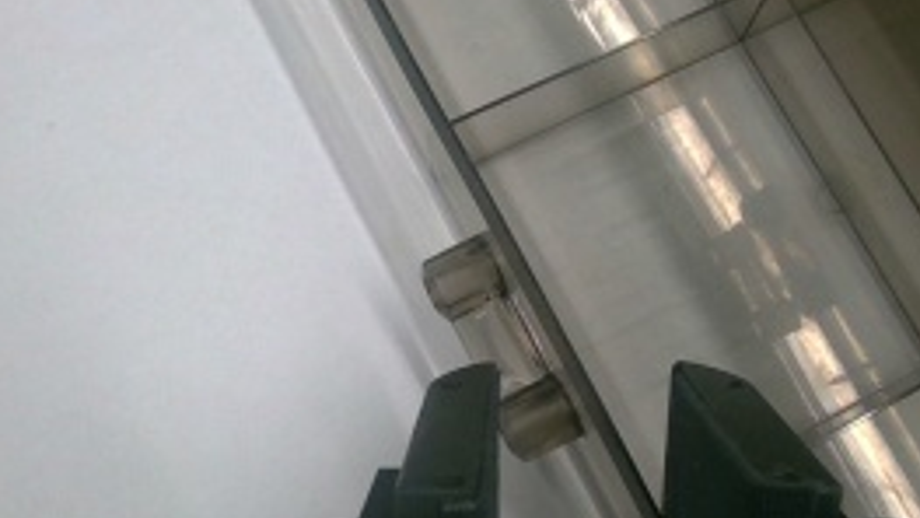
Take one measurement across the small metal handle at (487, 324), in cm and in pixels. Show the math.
Real span ≈ 2.9 cm
Edge pixels: (449, 249), (551, 449)
Span in the image = √((551 - 449)² + (449 - 249)²) = 225 px
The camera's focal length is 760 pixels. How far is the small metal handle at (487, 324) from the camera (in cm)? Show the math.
Distance = focal length · real span / span in the image = 760 · 2.9 / 225 = 9.8 cm
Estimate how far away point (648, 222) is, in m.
0.141
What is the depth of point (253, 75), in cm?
14.1
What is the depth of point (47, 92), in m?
0.137
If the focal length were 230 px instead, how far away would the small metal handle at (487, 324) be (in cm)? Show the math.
Distance = focal length · real span / span in the image = 230 · 2.9 / 225 = 3.0 cm
